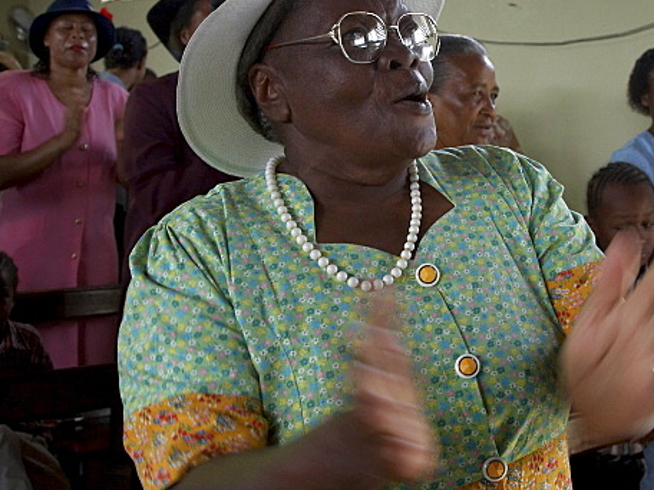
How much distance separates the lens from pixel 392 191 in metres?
1.39

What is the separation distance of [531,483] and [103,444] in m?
2.85

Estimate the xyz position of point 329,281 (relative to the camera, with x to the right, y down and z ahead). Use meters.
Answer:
(0.00, 0.04, 1.25)

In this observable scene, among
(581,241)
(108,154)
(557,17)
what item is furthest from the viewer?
(557,17)

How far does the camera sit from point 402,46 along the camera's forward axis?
4.55 feet

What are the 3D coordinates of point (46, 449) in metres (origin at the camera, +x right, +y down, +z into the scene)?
(-0.92, 0.67, 3.69)

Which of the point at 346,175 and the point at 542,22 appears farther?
the point at 542,22

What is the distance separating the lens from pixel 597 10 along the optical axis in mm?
4992

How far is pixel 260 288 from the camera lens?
1.22 metres

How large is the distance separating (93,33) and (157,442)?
3.68 meters

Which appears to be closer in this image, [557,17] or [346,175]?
[346,175]

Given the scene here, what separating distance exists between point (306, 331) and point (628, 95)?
12.0 feet

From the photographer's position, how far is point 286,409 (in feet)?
3.87

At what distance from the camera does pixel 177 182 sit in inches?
123

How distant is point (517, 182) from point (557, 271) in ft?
0.49

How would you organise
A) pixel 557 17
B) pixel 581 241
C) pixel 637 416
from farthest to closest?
1. pixel 557 17
2. pixel 581 241
3. pixel 637 416

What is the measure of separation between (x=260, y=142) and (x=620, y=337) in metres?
0.69

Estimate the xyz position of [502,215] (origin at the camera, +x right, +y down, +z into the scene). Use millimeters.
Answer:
(228, -38, 1358)

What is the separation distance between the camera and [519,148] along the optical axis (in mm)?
5141

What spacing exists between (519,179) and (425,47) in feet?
0.74

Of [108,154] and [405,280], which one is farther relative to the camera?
[108,154]

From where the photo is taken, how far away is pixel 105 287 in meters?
4.23

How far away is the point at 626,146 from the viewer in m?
4.25
